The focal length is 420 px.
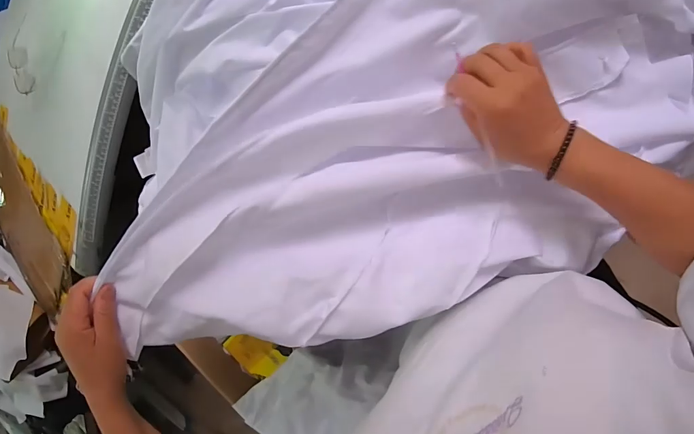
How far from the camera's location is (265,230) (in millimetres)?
331

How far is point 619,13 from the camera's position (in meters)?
0.32

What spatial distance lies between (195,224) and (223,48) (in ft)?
0.66

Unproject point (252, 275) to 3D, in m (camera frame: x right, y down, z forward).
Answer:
(-0.077, 0.046, 0.331)

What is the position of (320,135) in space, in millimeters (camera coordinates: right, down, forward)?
(-22, -64, 329)

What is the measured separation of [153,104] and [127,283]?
257 millimetres

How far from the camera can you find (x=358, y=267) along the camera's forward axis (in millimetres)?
348

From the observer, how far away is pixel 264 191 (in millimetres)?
326

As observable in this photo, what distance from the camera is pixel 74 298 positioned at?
0.29 m

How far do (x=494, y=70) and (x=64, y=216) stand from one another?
0.76 metres

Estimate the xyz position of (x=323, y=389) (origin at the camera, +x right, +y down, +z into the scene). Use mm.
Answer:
(-57, 355, 819)

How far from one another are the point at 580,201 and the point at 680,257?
12.1 centimetres

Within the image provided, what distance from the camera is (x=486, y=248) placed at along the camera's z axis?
1.106ft

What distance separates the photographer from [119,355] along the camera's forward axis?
30.6 centimetres

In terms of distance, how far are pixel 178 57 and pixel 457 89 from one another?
0.33 metres

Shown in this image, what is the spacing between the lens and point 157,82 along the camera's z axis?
0.46 metres

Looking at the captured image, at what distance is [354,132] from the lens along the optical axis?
335 millimetres
